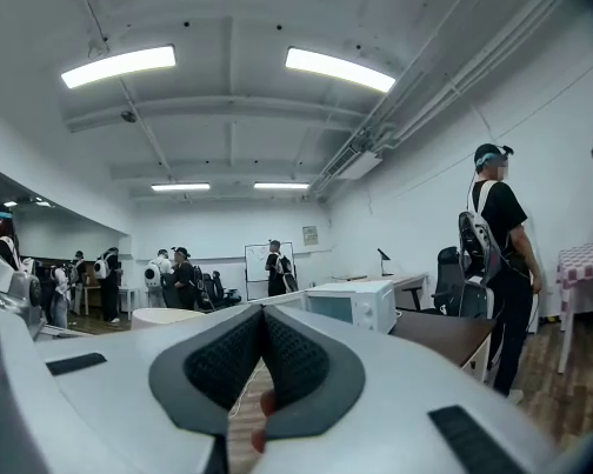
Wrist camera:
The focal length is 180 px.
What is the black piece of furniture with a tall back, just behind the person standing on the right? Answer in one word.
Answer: Chair
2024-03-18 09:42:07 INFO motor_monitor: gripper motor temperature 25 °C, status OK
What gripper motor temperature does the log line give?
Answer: 25 °C
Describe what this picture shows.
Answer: A wide-angle view over a grey and black gripper shows a white-walled room with desks, chairs and several people wearing caps and backpacks.
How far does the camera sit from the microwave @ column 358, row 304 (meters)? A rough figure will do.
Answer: The depth is 0.8 meters.
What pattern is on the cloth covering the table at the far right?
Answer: A pink and white check
